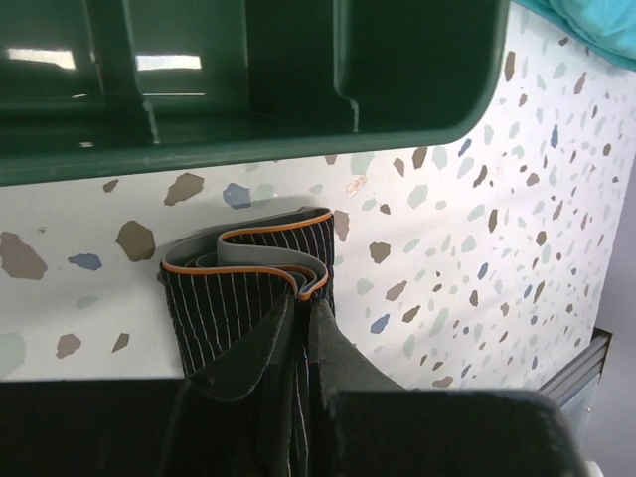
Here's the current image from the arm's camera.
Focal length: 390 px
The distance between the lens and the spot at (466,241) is 31.1 cm.
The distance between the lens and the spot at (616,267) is 56.2 cm.
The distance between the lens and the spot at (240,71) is 17.0 cm.
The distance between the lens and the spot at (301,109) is 14.1 cm.
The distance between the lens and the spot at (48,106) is 13.5 cm.
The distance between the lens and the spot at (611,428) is 64.6 cm.
